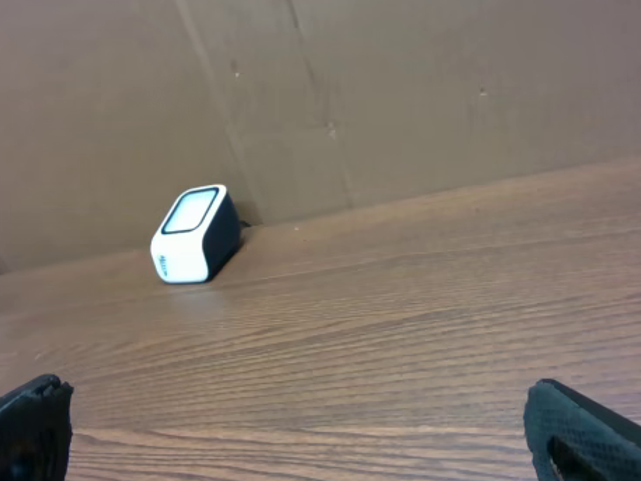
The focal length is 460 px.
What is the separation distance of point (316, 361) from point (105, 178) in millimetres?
557

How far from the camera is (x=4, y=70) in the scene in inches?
27.74

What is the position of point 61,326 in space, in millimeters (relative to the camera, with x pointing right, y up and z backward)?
(-352, -116, -606)

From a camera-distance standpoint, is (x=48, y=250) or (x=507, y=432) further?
(x=48, y=250)

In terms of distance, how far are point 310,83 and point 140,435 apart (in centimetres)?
44.3

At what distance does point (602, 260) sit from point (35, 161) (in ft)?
2.825

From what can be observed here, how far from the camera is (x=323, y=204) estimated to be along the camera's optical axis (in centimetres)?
66.9

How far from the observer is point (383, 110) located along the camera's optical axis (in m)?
0.581

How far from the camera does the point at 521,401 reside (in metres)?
0.297

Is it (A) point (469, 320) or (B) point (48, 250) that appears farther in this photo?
(B) point (48, 250)

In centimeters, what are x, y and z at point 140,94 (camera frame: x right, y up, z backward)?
(-26.4, 21.4, -65.6)

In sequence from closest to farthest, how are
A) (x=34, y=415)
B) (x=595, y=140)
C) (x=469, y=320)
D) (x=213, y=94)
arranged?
(x=34, y=415) → (x=469, y=320) → (x=595, y=140) → (x=213, y=94)

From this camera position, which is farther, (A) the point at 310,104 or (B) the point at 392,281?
(A) the point at 310,104

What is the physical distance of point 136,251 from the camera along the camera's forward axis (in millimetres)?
775

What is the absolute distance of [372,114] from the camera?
0.587 meters

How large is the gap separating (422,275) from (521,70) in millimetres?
272

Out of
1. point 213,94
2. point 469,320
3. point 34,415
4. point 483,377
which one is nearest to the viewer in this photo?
point 34,415

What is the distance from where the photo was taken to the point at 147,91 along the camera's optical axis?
65.1 cm

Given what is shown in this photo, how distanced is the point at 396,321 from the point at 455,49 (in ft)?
1.083

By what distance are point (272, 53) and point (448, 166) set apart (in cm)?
26.9

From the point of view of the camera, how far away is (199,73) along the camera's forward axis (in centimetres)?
61.4

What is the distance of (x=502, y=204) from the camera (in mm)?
535

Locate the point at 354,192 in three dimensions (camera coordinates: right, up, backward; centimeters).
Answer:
(4.7, 6.8, -64.8)
